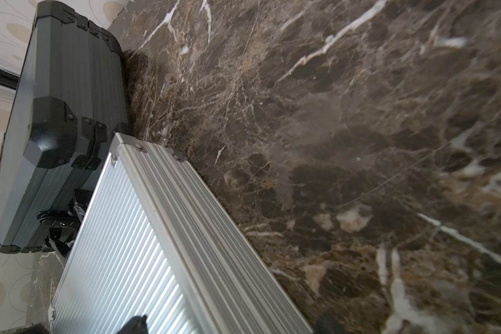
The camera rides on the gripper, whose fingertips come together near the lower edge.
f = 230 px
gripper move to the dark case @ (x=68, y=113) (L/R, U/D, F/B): Left by 6.5 in; up by 2.0 in; forward by 7.1 in.
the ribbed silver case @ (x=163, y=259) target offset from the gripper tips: Left by 1.4 in; up by 0.1 in; forward by 1.4 in.
